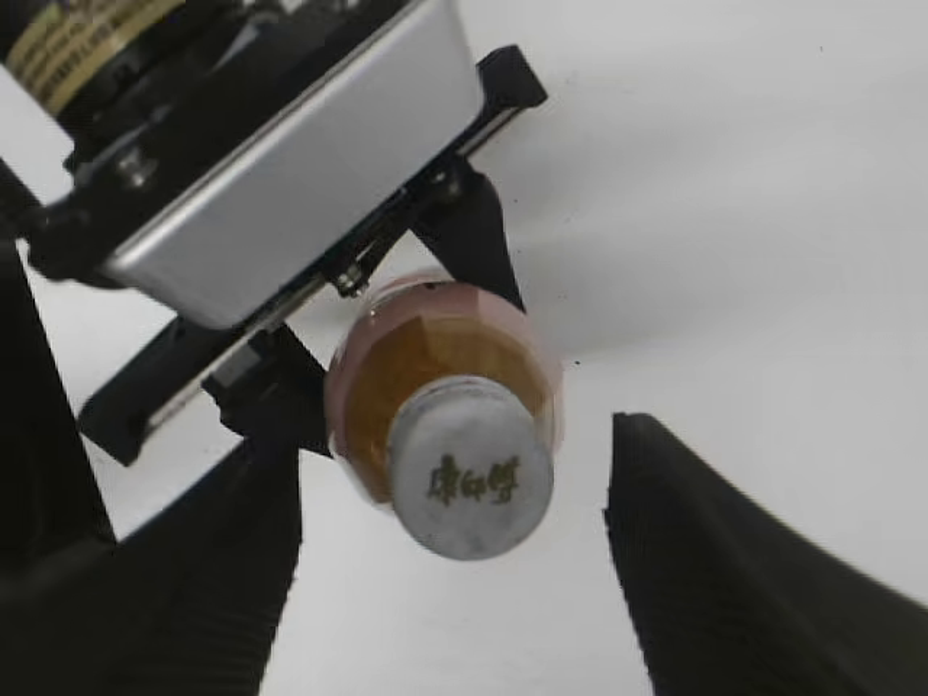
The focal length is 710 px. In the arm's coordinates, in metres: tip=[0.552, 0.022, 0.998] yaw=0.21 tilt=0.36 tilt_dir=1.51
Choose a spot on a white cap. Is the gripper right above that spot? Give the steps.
White cap: at (471, 469)
Going straight down, the gripper lands at: (460, 470)
Gap right in the picture ≈ -0.001 m
Gap up in the picture ≈ 0.006 m
Picture right, in the arm's axes = (cos(yaw), sin(yaw)) = (cos(0.21), sin(0.21)) = (0.978, 0.208)
Picture up, in the arm's axes = (-sin(yaw), cos(yaw)) = (-0.208, 0.978)
Move = gap right × picture right + gap up × picture up = -0.001 × (0.978, 0.208) + 0.006 × (-0.208, 0.978) = (-0.002, 0.006) m
Goal = tip + move = (0.552, 0.022) + (-0.002, 0.006) = (0.550, 0.028) m
Length of the move = √((-0.002)² + 0.006²) = 0.006 m
Lined up (within 0.02 m)? 0.006 < 0.02, so yes
